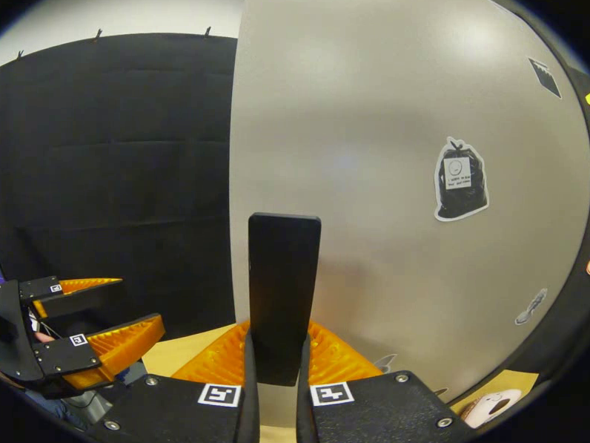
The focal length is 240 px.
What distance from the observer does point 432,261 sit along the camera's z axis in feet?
0.432

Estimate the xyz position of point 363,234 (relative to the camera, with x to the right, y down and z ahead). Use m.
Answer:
(0.043, 0.009, 0.142)

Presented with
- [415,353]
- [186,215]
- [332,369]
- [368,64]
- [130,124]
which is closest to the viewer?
[332,369]

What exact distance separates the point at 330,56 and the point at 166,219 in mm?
639

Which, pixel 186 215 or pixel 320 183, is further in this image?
pixel 186 215

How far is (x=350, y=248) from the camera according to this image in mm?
145

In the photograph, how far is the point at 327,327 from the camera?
0.158m

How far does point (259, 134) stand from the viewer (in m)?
0.147

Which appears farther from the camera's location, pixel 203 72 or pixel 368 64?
pixel 203 72

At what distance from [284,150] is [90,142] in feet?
2.060

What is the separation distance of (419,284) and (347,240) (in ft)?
0.200

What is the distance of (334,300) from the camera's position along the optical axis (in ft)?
0.504

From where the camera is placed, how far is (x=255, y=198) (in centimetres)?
15.6

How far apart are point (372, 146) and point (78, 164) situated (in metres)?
0.693

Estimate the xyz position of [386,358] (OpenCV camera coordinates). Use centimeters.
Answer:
(7.6, 12.5, 15.0)

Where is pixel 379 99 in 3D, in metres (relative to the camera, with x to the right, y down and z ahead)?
(0.055, -0.086, 0.124)

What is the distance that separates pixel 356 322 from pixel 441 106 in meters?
0.175

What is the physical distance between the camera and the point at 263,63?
0.136 m

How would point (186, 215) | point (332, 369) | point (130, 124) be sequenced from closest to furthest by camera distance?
point (332, 369), point (130, 124), point (186, 215)

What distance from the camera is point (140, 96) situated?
0.458 metres

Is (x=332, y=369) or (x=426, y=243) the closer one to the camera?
(x=332, y=369)

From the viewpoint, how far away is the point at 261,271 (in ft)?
0.364

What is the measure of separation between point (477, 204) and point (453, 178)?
2.5 cm
